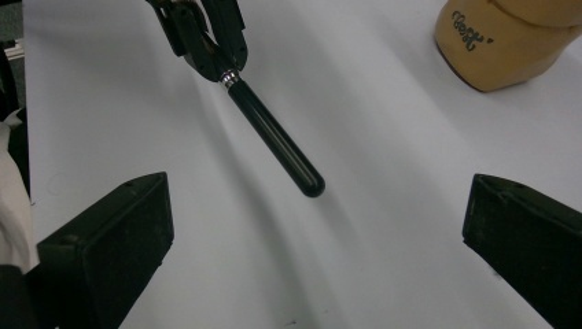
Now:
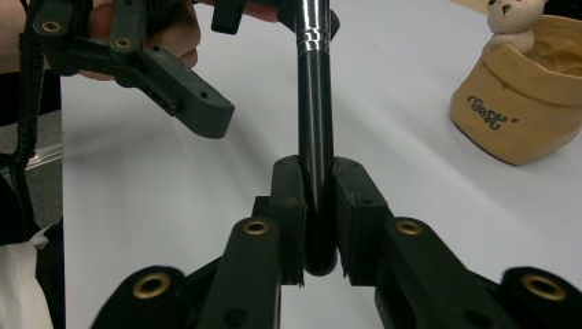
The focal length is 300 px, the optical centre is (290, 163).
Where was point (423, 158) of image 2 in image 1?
[394, 75]
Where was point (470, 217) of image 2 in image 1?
[423, 134]
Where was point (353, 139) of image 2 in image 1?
[329, 48]
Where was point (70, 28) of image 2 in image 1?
moved
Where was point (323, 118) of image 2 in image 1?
moved
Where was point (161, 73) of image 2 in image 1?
moved
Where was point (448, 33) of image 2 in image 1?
out of view
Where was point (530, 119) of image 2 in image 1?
[505, 41]
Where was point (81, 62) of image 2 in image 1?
moved
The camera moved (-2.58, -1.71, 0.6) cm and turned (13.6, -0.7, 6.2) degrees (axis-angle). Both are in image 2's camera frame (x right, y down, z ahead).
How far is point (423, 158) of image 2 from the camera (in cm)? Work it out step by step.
In image 1: (394, 75)
Lens distortion: small
Corrected for the turn = (394, 75) rotated by (-13.6, 0.7, -6.2) degrees = (388, 138)
Parallax in x = 388 - 423 = -35 px
Pixels from centre = 388 - 290 = 98 px
Depth = (focal length × move right - pixels from centre × move ahead) / parallax = (300 × (-2.58) - 98 × 0.6) / (-35) = (-774 - 58.8) / (-35) = -832.8 / (-35) = 23.8 cm
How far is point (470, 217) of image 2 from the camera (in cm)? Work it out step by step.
In image 1: (423, 134)
Lens distortion: small
Corrected for the turn = (423, 134) rotated by (-13.6, 0.7, -6.2) degrees = (427, 191)
Parallax in x = 427 - 470 = -43 px
Pixels from centre = 427 - 290 = 137 px
Depth = (focal length × move right - pixels from centre × move ahead) / parallax = (300 × (-2.58) - 137 × 0.6) / (-43) = (-774 - 82.2) / (-43) = -856.2 / (-43) = 19.9 cm
